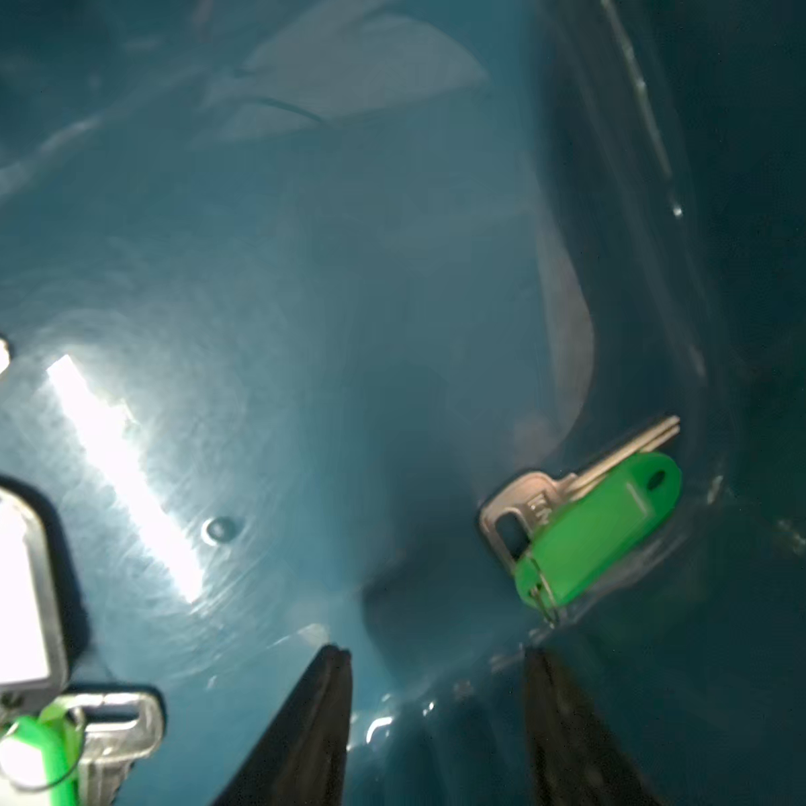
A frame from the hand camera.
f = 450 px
**Is the green-tagged key at (35,753) lost if only the left half of the frame is kept?**
no

**Want the green-tagged key at (35,753) closer to the image centre? Push it from which side, left or right?**
left

